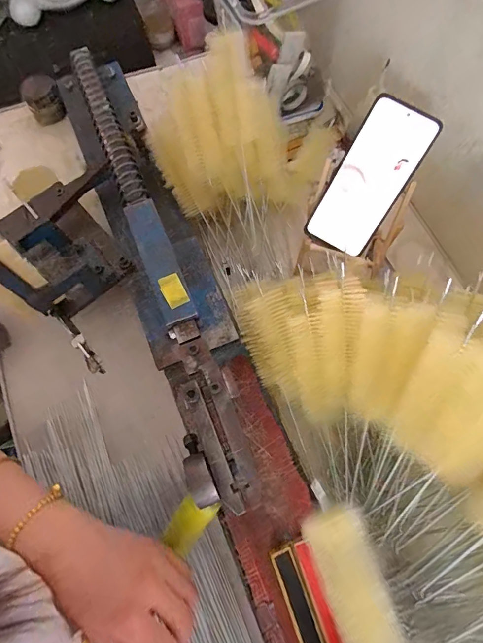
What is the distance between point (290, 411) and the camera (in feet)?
1.285

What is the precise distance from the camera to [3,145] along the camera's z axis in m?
0.553

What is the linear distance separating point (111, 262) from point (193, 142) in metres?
0.176

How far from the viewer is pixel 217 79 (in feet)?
1.367

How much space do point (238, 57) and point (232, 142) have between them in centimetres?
8.6

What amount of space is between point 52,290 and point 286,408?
0.273m

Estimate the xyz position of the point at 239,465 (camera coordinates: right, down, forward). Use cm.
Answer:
(-0.2, 11.4, 28.6)

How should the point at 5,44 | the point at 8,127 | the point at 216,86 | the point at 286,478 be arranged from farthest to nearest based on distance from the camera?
the point at 5,44 → the point at 8,127 → the point at 216,86 → the point at 286,478

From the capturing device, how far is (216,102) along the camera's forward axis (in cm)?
42.2

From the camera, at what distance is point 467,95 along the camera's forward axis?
1.268ft

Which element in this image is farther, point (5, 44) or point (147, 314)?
point (5, 44)

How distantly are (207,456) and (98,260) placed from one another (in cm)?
26.9

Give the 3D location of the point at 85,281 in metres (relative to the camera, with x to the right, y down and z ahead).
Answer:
(-0.182, -0.047, 0.421)

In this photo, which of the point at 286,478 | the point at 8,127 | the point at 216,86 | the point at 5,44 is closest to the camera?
the point at 286,478

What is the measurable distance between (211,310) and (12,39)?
816 millimetres

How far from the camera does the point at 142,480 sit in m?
0.409

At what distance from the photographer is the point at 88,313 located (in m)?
0.433

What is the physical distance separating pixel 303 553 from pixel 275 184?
425 mm

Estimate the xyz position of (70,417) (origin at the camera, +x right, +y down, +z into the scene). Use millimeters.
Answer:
(-205, 116, 434)

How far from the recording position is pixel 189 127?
17.19 inches

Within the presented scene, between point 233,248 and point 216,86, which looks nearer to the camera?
point 216,86

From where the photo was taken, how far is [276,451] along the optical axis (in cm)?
38.3

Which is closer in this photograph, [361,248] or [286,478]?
[286,478]
